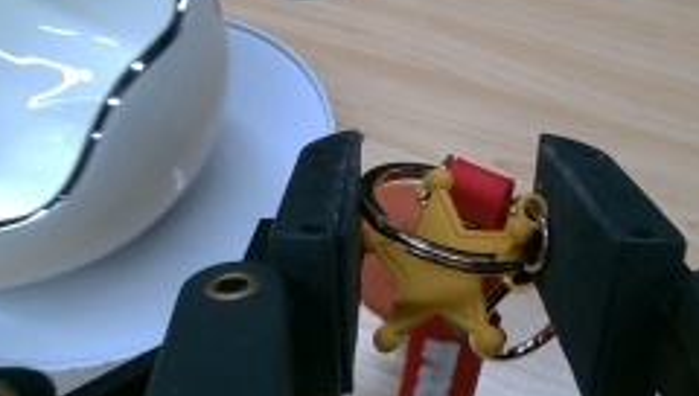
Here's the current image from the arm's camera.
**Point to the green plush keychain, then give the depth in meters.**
I can't see the green plush keychain here.

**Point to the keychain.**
(444, 246)

